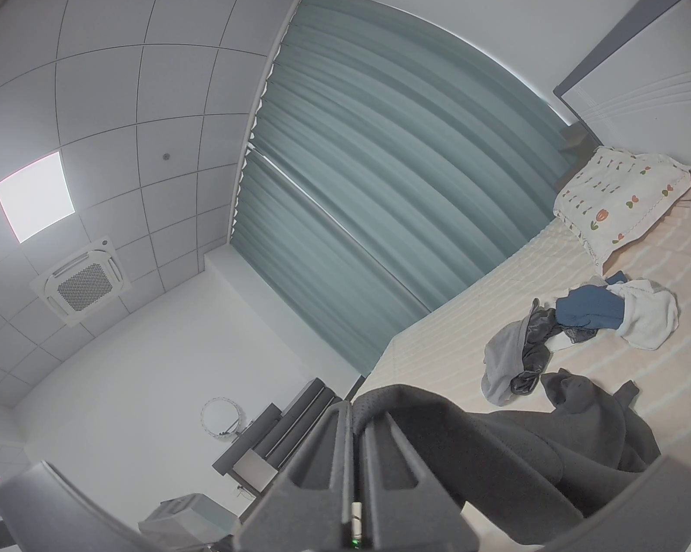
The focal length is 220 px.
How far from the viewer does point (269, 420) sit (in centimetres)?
218.2

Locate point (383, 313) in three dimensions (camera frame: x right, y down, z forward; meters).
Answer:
(0.394, 0.388, 2.256)

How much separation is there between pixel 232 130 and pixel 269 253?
152.8 centimetres

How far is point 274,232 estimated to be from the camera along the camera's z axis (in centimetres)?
260.6

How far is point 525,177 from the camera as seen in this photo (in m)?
1.11

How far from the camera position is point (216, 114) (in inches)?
64.60

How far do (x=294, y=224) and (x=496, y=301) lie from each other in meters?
2.03

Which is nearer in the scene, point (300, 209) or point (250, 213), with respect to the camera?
point (300, 209)

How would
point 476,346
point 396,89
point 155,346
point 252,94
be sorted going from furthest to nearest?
point 155,346
point 252,94
point 396,89
point 476,346

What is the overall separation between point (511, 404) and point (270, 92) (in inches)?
107.22

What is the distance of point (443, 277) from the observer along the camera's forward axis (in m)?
1.73

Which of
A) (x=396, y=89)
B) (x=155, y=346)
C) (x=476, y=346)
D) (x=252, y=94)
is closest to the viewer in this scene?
(x=476, y=346)

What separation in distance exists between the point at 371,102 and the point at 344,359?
9.815 ft

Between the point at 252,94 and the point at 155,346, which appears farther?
the point at 155,346

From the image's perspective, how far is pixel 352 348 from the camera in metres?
2.85

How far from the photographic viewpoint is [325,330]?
9.779 ft

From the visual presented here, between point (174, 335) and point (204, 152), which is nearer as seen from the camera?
point (204, 152)

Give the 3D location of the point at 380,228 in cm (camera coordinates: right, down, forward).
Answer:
(29.5, -39.4, 185.0)

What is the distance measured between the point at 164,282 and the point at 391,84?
3431 mm

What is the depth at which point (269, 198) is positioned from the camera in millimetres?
2393

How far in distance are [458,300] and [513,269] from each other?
431 millimetres

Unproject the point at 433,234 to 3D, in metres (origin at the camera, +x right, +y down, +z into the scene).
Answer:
(0.668, -0.314, 1.623)

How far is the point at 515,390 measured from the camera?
440 millimetres
